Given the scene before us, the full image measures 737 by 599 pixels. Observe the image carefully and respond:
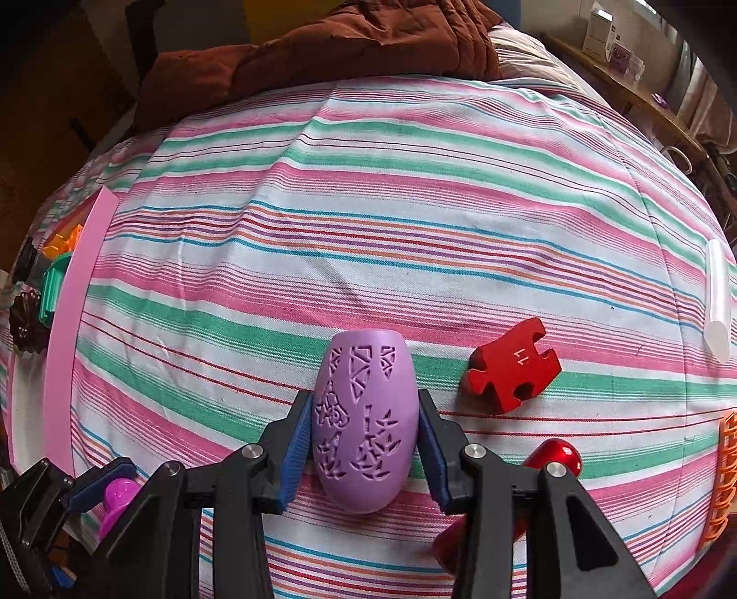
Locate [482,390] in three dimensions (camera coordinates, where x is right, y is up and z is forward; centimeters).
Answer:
(4.9, -2.8, 10.5)

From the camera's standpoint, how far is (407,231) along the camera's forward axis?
151 millimetres

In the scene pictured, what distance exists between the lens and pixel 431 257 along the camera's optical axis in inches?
5.70

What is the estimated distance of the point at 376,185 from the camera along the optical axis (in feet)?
0.542

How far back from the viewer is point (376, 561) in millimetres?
93

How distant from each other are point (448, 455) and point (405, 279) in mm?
90

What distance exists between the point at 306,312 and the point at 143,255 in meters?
0.147

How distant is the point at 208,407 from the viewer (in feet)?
0.405

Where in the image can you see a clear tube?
[719, 300]

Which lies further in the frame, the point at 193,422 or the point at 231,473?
the point at 193,422

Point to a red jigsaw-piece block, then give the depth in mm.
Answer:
(514,369), 106 mm

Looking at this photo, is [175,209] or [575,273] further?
[175,209]

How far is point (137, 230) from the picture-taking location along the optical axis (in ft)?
0.561

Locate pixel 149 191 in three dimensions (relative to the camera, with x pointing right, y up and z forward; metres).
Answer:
(-0.198, 0.122, 0.188)

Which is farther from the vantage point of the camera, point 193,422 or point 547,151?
point 547,151

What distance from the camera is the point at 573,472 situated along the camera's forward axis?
7.9cm

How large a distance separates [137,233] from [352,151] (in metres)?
0.185

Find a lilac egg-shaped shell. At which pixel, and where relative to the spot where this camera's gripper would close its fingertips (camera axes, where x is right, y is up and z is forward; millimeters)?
(366,424), offset (0, 1, -37)

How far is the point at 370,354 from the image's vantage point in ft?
0.341

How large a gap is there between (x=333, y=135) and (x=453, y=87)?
0.156 m

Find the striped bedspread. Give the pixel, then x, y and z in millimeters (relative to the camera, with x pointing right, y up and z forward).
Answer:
(415, 208), at (31, 68, 157)
